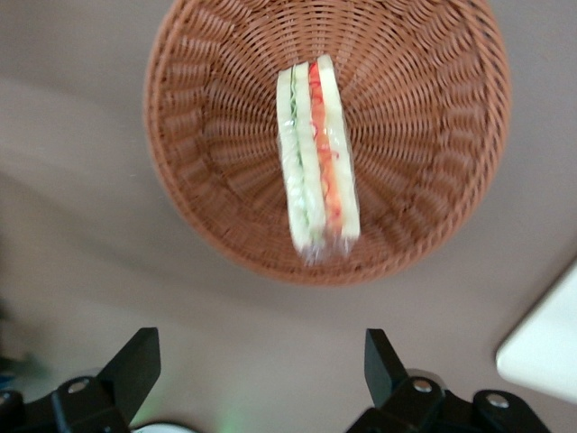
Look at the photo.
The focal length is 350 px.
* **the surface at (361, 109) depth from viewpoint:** 31.3 centimeters
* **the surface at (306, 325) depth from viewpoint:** 44.9 centimeters
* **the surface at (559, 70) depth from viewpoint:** 29.2 centimeters
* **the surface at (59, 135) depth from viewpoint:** 36.6 centimeters
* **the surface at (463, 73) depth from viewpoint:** 27.2 centimeters
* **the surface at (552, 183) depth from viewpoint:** 33.4 centimeters
